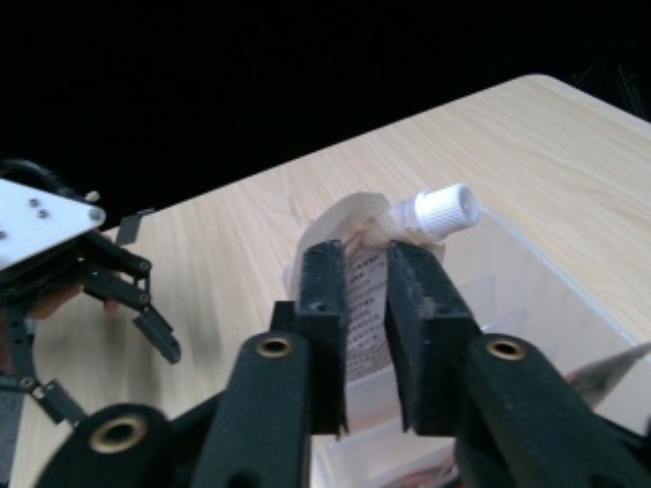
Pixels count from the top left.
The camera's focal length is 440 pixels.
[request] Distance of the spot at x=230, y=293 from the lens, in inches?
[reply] 14.5 inches.
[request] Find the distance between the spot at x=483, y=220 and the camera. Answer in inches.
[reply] 10.1 inches.
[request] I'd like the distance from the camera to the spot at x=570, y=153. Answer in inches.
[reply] 16.7 inches.
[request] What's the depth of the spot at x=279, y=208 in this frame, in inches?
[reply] 17.2 inches.
